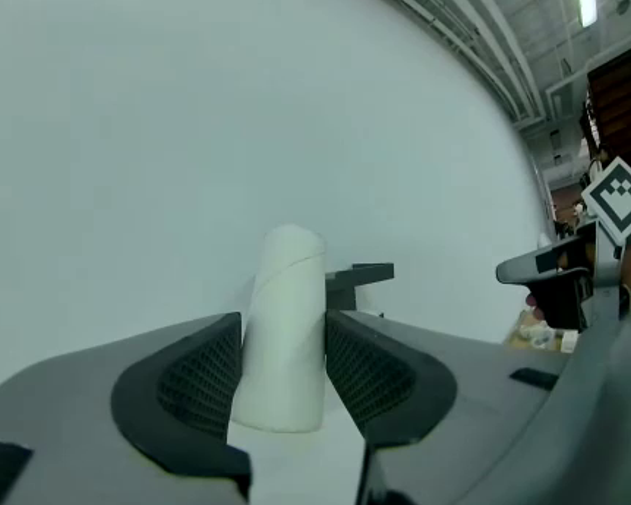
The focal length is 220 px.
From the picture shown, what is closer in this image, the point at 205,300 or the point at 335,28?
the point at 205,300

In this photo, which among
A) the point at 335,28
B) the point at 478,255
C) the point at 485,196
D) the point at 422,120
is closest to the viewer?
the point at 335,28

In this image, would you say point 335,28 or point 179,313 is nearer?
point 179,313

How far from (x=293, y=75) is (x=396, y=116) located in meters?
0.32

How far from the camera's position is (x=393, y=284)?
0.45m

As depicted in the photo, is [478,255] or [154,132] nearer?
[154,132]

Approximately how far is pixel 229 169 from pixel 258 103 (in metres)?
0.15

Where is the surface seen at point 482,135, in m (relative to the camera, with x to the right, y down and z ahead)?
(0.996, -0.617, 1.030)

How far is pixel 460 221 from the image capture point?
2.169ft

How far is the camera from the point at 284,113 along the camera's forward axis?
1.132ft

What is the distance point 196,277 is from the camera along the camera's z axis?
10.37 inches

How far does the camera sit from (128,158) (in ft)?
0.70

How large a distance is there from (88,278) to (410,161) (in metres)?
0.69

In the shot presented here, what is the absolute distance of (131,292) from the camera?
22.0cm

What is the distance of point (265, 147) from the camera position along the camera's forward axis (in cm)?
32.2

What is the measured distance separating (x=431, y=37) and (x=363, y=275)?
5.949 feet

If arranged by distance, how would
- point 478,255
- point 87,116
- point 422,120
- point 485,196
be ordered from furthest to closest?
1. point 485,196
2. point 478,255
3. point 422,120
4. point 87,116

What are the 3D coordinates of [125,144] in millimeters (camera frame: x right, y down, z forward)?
(-261, -139, 210)

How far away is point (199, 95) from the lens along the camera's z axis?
0.27 meters

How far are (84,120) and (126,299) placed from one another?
26.6 centimetres

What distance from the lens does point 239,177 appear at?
0.30 metres

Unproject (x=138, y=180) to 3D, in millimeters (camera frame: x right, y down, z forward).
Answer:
(-232, -86, 223)

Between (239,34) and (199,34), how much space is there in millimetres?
88
